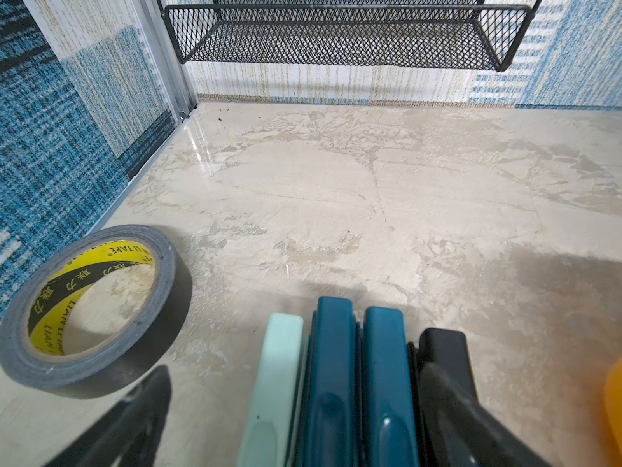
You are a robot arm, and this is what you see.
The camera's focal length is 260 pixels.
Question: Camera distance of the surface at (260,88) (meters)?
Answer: about 0.409 meters

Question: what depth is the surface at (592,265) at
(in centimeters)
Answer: about 20.0 centimeters

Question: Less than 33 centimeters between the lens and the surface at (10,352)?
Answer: yep

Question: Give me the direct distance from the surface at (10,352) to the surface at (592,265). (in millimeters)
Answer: about 385 millimeters

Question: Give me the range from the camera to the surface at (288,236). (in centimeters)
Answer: about 22.7 centimeters

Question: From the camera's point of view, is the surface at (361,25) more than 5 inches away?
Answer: yep

